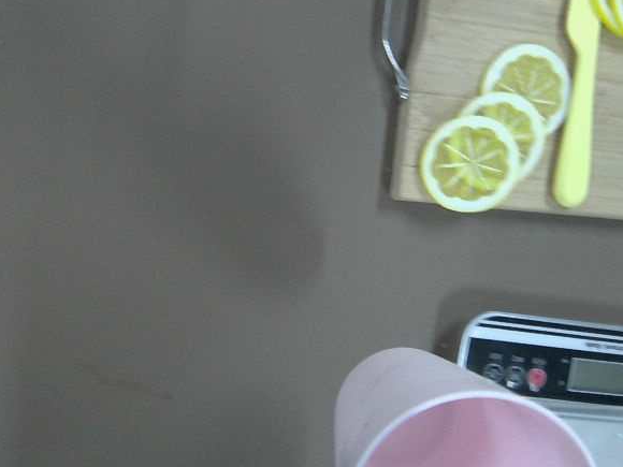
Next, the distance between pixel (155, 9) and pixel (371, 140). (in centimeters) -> 14.6
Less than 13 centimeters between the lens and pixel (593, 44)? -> no
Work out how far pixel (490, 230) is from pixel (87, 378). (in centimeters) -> 26.1
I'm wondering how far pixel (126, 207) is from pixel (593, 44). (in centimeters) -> 29.9
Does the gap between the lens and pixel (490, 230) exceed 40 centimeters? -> no
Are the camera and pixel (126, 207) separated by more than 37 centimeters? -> no
